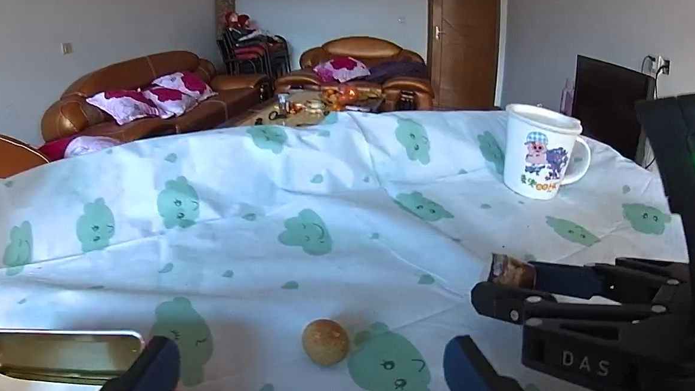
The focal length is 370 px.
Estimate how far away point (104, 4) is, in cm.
223.9
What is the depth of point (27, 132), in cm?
188.6
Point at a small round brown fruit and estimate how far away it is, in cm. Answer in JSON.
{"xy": [326, 343], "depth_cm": 19.4}
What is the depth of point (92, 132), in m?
1.913
